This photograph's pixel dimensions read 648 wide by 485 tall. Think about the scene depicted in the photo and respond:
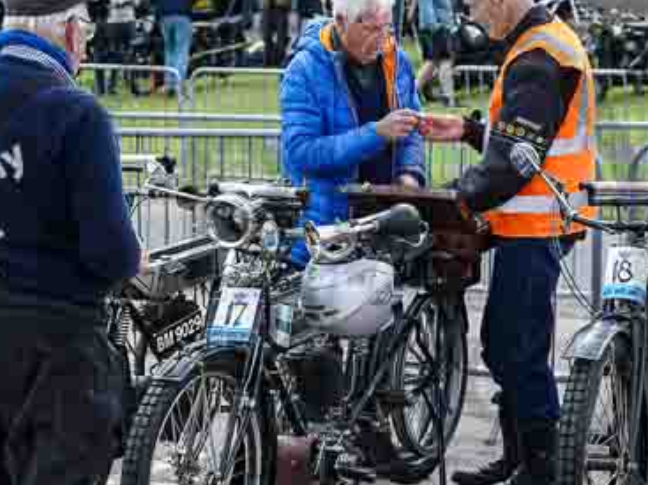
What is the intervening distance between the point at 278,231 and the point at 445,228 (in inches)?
33.6

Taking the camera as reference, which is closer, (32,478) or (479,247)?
(32,478)

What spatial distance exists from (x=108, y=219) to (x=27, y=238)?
0.70 ft

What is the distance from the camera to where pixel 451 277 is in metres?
6.53

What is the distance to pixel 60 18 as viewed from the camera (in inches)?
189

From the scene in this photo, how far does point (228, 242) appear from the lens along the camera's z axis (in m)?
5.66

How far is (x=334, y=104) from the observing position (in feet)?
21.8

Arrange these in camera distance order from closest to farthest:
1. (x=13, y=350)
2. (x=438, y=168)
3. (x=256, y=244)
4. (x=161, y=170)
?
(x=13, y=350)
(x=256, y=244)
(x=161, y=170)
(x=438, y=168)

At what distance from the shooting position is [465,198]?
20.1 ft

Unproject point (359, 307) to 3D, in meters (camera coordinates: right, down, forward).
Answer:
(0.11, 0.20, 5.81)

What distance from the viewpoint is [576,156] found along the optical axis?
6353 millimetres

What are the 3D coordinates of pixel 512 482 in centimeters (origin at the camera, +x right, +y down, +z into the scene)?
(67, 85, 659)

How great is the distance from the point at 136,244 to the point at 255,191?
4.01ft

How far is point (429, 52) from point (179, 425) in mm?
15641

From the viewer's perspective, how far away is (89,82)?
71.2ft

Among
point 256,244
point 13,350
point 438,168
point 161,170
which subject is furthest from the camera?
point 438,168

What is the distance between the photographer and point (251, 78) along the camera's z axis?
23136mm

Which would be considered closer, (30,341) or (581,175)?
(30,341)

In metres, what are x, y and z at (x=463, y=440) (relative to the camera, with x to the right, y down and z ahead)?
(0.57, 0.81, 7.62)

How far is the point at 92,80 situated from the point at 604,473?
1583 cm

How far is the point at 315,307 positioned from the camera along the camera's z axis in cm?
579

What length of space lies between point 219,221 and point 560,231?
52.7 inches
